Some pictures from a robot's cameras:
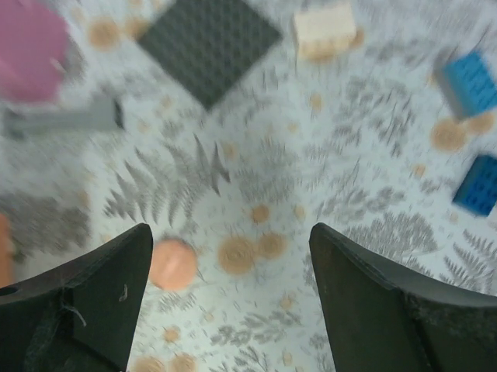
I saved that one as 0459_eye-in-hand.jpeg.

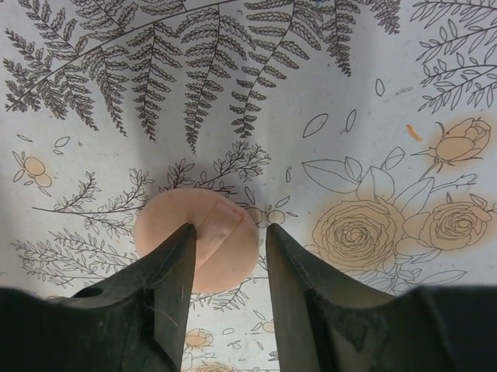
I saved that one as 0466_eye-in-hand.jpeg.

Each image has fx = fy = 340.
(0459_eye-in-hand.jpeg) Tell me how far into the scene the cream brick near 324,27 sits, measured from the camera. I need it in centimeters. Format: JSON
{"answer_cm": 37.7}

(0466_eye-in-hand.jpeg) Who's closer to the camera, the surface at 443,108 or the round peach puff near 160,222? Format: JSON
{"answer": "surface at 443,108"}

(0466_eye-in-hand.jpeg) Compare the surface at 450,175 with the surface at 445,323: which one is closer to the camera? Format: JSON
{"answer": "surface at 445,323"}

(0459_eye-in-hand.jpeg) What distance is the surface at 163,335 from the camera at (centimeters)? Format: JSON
{"answer_cm": 38.1}

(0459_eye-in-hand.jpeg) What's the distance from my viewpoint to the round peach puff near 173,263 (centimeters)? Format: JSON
{"answer_cm": 37.3}

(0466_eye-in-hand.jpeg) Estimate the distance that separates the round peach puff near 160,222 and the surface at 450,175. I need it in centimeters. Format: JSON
{"answer_cm": 12.4}

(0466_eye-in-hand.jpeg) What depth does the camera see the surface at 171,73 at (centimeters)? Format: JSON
{"answer_cm": 12.7}

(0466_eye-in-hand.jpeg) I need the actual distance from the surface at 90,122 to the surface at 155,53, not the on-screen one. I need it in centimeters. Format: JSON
{"answer_cm": 4.2}

